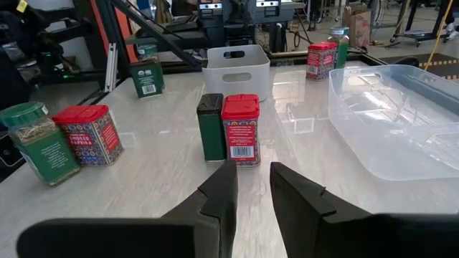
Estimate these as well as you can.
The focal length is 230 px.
How far does the glossy green plastic lid seen at (x=21, y=114) sit to either side of the jaws, in m? No need to be exact.
Answer:
0.26 metres left
I want to know how far the glossy green plastic lid seen at (x=21, y=114) is from the camera. Measure in m. No need to be exact.
Answer:
0.27 metres
Lateral offset, tool tip to the jar seen at (x=34, y=132), in m? No need to be exact.
Answer:
0.25 metres left
